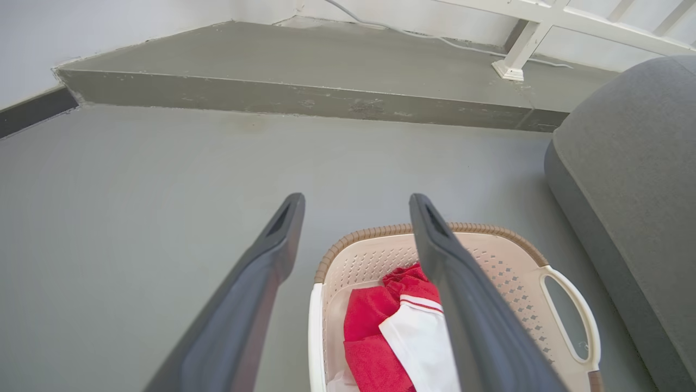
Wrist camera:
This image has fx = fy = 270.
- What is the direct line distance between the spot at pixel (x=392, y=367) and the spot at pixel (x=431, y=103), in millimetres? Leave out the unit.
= 515
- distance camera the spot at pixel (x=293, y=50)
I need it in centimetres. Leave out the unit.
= 60.2
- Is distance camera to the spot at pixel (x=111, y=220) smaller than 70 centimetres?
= yes
